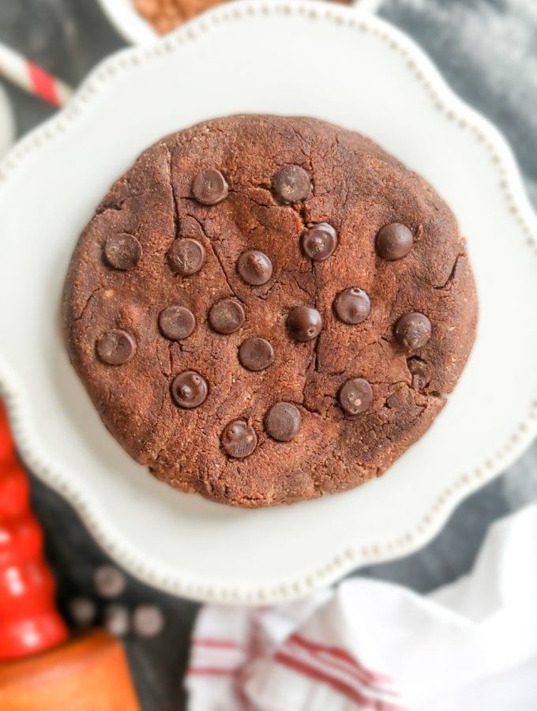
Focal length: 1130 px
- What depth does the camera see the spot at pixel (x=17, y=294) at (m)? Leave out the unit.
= 0.30
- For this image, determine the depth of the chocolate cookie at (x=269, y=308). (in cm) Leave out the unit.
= 28
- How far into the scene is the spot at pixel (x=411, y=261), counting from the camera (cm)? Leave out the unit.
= 28
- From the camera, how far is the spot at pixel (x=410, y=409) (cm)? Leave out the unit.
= 29
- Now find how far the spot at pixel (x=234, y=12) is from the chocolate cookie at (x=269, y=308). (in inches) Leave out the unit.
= 3
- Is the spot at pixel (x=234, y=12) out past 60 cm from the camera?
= nope
